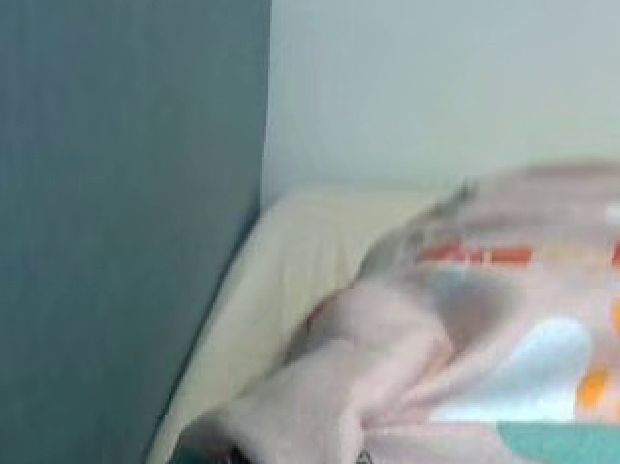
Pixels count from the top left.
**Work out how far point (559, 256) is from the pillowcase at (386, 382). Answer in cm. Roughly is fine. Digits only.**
7

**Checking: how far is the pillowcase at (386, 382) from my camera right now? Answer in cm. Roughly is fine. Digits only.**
11

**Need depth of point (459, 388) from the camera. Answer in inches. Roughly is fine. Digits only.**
5

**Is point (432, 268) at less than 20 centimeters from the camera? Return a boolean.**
True

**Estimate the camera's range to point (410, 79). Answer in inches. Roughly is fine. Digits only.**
35

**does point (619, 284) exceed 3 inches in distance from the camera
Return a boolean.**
True

